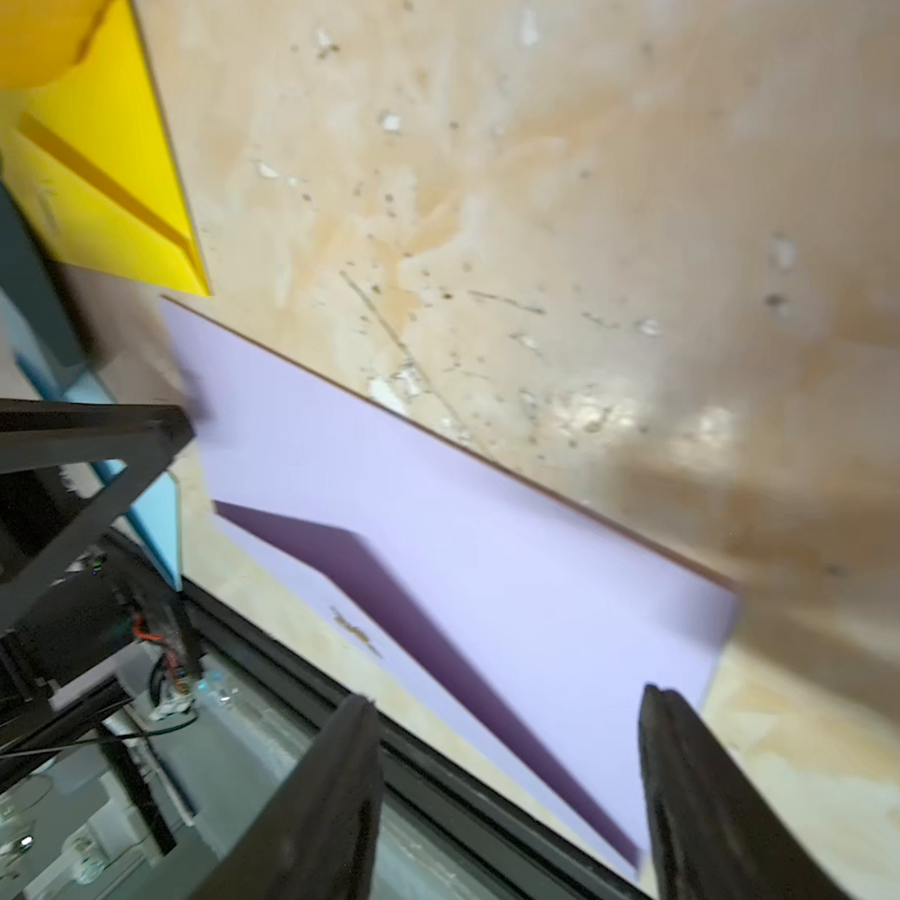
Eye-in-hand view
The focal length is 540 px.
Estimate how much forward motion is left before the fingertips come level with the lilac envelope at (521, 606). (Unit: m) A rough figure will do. Something like 0.04 meters.
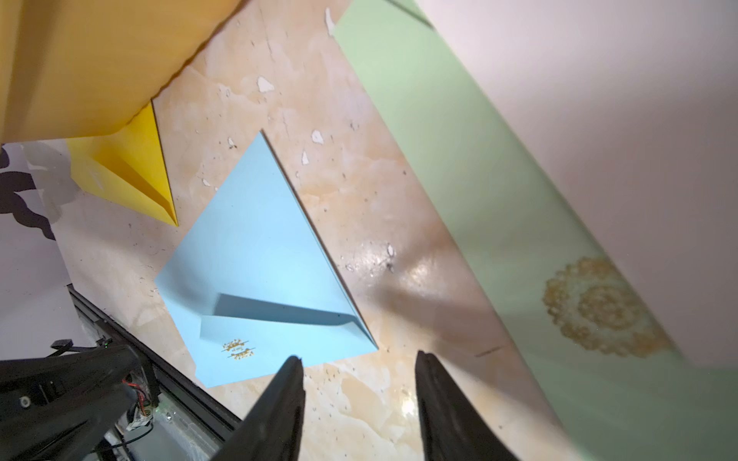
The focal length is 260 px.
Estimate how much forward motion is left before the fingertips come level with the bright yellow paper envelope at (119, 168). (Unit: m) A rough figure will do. Something like 0.14 meters.
